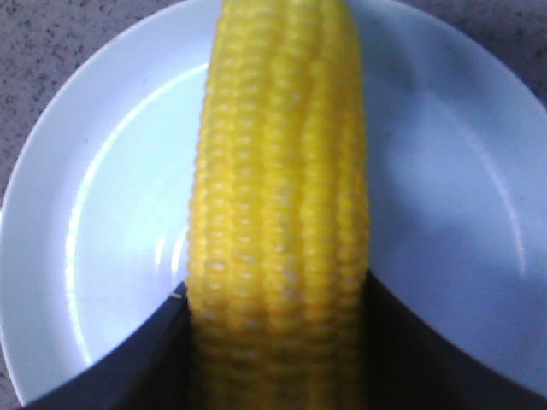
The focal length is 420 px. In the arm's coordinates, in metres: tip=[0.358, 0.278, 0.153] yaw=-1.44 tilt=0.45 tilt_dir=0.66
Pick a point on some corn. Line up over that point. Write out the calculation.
Corn: pixel (278, 234)
Spot straight below the gripper: (281, 310)
Error right in the image ≈ 0.007 m
Error up in the image ≈ 0.023 m
Image right, in the arm's axes = (cos(yaw), sin(yaw)) = (cos(-1.44), sin(-1.44)) = (0.130, -0.991)
Image up, in the arm's axes = (-sin(yaw), cos(yaw)) = (0.991, 0.130)
Move = error right × image right + error up × image up = 0.007 × (0.130, -0.991) + 0.023 × (0.991, 0.130) = (0.024, -0.004) m
New position = tip + move = (0.358, 0.278) + (0.024, -0.004) = (0.382, 0.274) m
Distance to move = √(0.024² + (-0.004)²) = 0.024 m
Already lined up (within 0.02 m)? 0.024 ≥ 0.02, so no
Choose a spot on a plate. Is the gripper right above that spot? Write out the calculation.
Plate: pixel (94, 243)
Spot straight below the gripper: (281, 310)
Error right in the image ≈ -0.074 m
Error up in the image ≈ 0.017 m
Image right, in the arm's axes = (cos(yaw), sin(yaw)) = (cos(-1.44), sin(-1.44)) = (0.130, -0.991)
Image up, in the arm's axes = (-sin(yaw), cos(yaw)) = (0.991, 0.130)
Move = error right × image right + error up × image up = -0.074 × (0.130, -0.991) + 0.017 × (0.991, 0.130) = (0.007, 0.076) m
New position = tip + move = (0.358, 0.278) + (0.007, 0.076) = (0.365, 0.354) m
Distance to move = √(0.007² + 0.076²) = 0.076 m
Lined up (within 0.02 m)? 0.076 ≥ 0.02, so no
